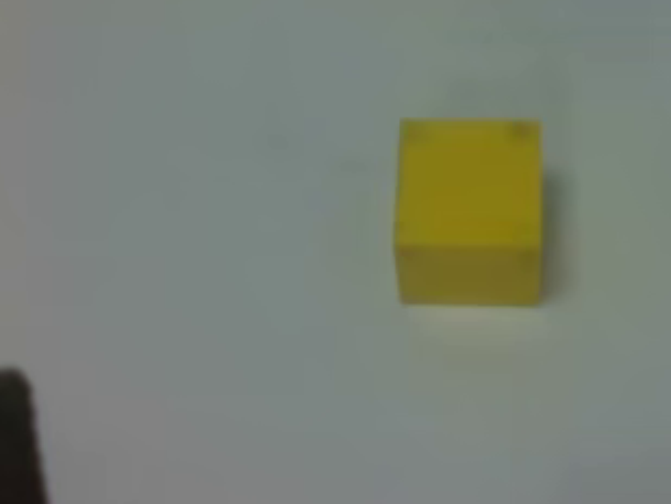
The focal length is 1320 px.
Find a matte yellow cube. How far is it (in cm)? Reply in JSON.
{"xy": [470, 200], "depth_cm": 35.4}
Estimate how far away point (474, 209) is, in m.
0.353
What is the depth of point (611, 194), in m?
0.400
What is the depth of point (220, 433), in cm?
35.8
